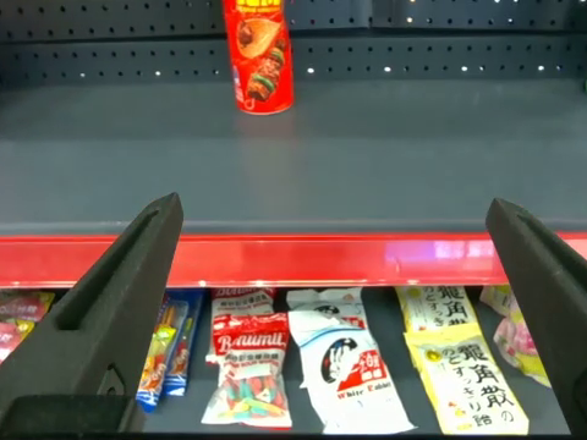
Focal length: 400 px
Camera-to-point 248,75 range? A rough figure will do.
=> 437 millimetres, roughly.
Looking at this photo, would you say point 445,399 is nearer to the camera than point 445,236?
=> no
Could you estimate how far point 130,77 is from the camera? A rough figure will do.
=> Close to 552 millimetres.
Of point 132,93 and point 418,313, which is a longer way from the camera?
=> Point 418,313.
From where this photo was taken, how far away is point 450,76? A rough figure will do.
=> That's 539 millimetres.
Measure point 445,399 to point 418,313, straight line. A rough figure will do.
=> Roughly 159 millimetres.
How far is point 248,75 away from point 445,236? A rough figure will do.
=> Straight line: 271 millimetres.
